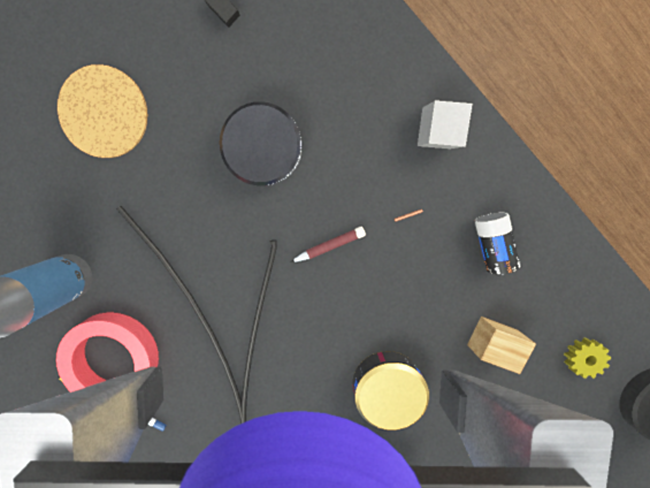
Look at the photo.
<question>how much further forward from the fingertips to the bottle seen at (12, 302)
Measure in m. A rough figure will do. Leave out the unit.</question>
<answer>0.17</answer>
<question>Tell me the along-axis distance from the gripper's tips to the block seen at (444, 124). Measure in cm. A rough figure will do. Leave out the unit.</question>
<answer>23</answer>
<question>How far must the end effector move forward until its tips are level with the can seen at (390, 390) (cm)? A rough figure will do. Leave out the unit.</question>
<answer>24</answer>
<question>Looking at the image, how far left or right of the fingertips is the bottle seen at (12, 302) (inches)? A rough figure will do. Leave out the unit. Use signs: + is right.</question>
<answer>-10</answer>
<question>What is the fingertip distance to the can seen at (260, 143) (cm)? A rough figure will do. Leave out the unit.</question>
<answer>27</answer>
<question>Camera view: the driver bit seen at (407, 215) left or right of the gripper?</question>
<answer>right</answer>
